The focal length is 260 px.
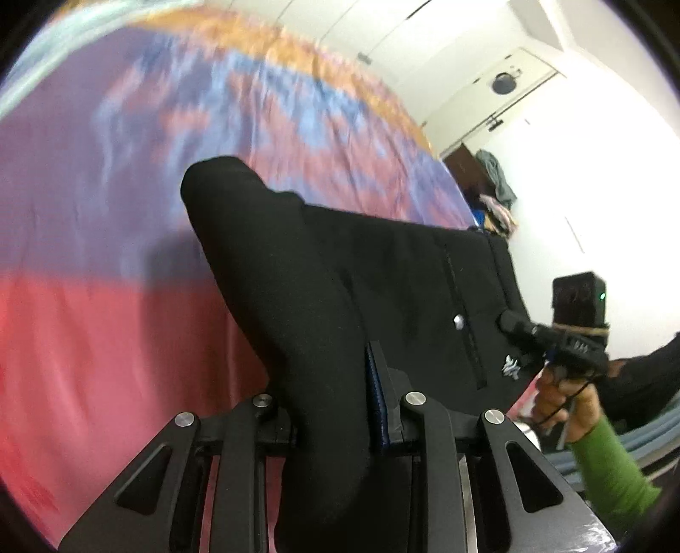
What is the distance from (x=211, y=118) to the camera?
300mm

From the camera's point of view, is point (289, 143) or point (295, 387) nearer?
point (295, 387)

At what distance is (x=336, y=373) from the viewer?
86mm

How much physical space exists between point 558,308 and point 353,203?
336 mm

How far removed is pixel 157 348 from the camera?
16.2cm

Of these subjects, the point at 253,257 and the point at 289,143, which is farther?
the point at 289,143

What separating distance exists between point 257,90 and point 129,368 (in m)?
0.511

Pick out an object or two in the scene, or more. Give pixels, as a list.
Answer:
- bed cover (106, 213)
- metal button (458, 321)
- black folded pants (383, 272)
- small white logo (511, 366)

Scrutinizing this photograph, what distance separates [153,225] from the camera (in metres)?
0.203

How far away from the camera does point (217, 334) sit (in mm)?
197

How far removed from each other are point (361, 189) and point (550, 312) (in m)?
1.920

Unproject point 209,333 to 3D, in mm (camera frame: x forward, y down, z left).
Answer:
(193, 43, 103)

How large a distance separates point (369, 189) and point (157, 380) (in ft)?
1.435

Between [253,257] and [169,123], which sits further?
[169,123]

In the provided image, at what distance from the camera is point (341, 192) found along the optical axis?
1.325ft

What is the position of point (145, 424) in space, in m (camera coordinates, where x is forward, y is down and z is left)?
(0.129, 0.103, 0.136)

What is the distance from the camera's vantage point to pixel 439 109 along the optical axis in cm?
245.3

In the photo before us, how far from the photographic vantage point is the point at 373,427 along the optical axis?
7.8cm
